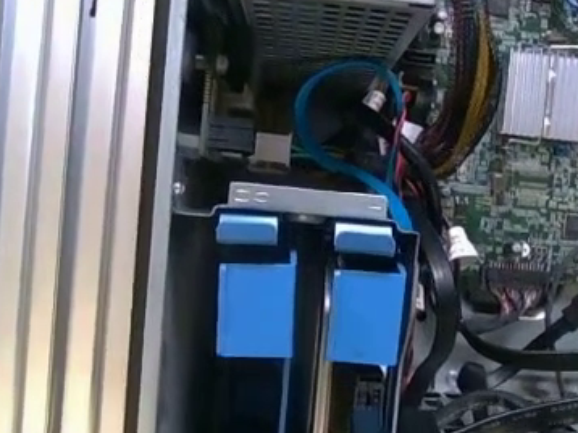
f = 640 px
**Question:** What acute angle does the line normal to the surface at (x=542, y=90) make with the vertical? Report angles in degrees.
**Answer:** 3 deg

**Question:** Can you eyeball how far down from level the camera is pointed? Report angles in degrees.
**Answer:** 90 deg

